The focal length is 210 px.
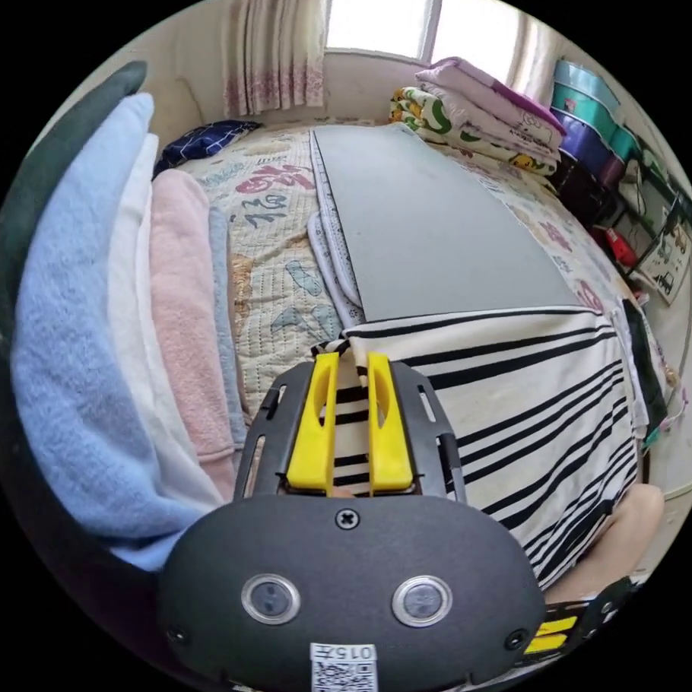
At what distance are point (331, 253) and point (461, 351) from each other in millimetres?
234

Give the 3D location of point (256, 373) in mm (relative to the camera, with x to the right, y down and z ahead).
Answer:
(-107, 33, 241)

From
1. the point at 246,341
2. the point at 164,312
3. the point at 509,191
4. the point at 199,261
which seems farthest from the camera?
the point at 509,191

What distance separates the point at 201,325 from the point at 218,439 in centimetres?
8.8

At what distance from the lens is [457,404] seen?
0.199 metres

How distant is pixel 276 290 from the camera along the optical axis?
11.64 inches

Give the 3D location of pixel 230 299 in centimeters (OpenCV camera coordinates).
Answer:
(-16.1, -6.5, 27.1)

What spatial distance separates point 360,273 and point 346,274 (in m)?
0.021

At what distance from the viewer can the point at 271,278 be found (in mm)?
305

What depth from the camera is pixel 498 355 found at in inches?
8.77

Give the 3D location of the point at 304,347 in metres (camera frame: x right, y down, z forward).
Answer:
(-0.051, 0.001, 0.260)

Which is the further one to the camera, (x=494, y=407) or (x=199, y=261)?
(x=494, y=407)

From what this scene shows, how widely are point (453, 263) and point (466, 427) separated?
0.252 meters

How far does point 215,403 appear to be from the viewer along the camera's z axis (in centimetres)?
14.1

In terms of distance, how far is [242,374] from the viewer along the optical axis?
0.775ft

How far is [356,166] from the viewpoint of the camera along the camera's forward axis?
0.469 metres

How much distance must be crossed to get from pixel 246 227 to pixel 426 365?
0.413m

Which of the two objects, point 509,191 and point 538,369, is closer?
point 538,369

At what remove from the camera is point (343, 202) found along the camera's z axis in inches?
14.48

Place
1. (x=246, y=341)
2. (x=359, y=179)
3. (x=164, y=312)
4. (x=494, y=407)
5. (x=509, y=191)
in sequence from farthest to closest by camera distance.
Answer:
(x=509, y=191), (x=359, y=179), (x=246, y=341), (x=494, y=407), (x=164, y=312)

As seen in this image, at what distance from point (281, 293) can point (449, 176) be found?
65.0 centimetres

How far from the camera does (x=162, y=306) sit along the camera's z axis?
120 mm
